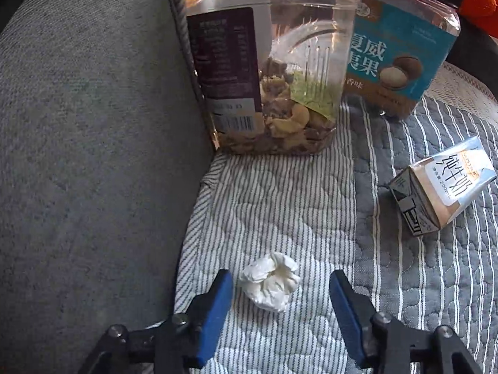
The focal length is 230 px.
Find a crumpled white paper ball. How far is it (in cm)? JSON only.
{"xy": [270, 282], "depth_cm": 12.5}
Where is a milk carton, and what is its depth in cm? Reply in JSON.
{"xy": [441, 188], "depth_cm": 12.7}
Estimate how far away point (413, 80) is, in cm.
13.3
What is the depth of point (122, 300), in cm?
7.2
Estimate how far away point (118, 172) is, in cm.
6.3
